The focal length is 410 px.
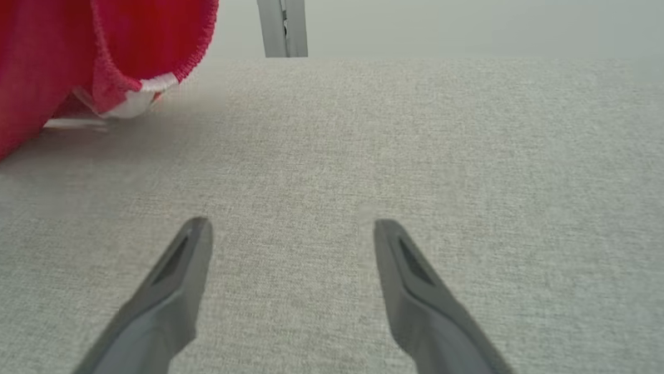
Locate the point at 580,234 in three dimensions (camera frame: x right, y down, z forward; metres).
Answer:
(0.113, 0.022, 0.202)

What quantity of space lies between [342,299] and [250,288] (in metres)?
0.041

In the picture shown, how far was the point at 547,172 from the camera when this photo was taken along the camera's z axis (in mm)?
236

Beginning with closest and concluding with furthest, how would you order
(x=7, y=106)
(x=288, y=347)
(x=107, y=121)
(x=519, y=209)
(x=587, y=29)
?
1. (x=288, y=347)
2. (x=519, y=209)
3. (x=7, y=106)
4. (x=107, y=121)
5. (x=587, y=29)

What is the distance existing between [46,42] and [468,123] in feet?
0.877

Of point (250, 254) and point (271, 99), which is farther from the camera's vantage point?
point (271, 99)

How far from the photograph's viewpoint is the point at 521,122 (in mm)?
276

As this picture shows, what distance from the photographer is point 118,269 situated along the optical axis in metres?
0.189

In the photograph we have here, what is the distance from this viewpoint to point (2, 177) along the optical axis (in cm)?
25.0

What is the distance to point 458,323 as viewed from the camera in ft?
0.249

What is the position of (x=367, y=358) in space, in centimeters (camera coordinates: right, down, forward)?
(1.3, 6.5, 15.7)

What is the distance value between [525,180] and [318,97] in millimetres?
152

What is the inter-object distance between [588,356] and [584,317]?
0.017 meters

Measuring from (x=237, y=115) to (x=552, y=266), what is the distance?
21.3 cm

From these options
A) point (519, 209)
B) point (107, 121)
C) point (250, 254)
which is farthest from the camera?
point (107, 121)

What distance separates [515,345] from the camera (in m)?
0.162

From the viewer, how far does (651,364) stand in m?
0.156

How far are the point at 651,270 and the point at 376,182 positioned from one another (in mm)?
124

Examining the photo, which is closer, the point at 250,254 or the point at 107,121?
the point at 250,254

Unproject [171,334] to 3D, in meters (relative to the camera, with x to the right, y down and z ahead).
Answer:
(-0.031, 0.029, 0.077)

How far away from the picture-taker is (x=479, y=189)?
22.6 centimetres

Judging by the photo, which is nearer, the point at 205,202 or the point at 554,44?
the point at 205,202

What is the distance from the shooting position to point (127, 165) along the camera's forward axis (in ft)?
0.827
